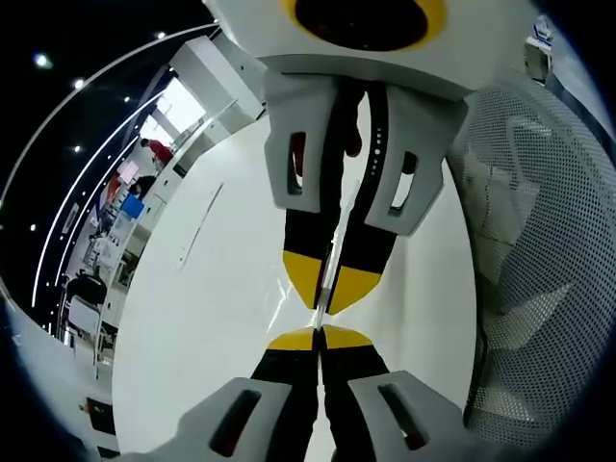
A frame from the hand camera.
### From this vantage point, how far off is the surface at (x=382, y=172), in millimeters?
73

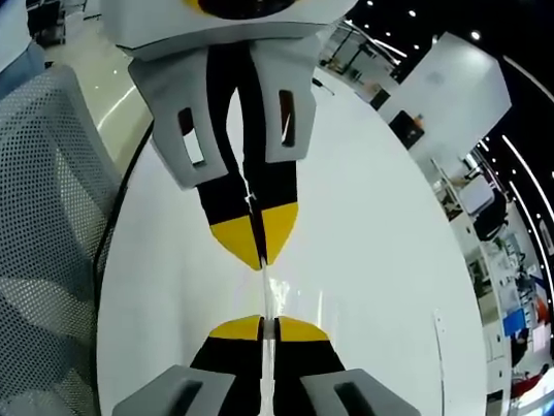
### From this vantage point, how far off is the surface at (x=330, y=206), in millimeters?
371

